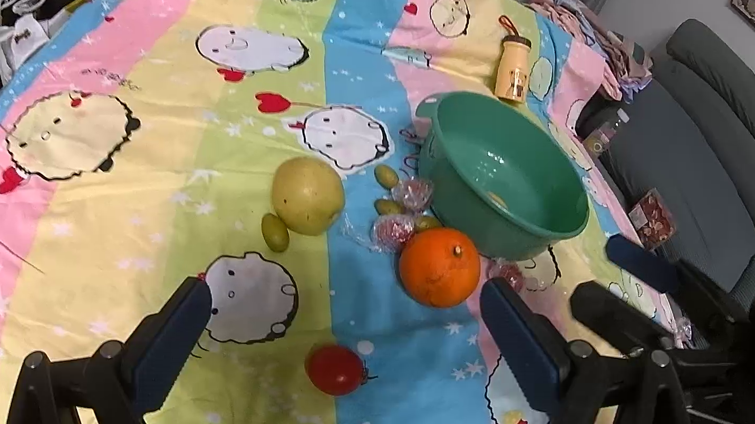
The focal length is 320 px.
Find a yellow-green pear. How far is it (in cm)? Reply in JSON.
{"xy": [307, 196], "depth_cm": 22.7}
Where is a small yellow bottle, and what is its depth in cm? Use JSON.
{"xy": [513, 67], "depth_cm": 55.8}
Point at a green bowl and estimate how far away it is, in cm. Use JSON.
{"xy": [485, 159], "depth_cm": 39.5}
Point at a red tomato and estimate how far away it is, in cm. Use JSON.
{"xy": [335, 370], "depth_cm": 16.5}
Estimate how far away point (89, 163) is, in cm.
21.5
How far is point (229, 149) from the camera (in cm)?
28.3
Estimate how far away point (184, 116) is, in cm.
29.1
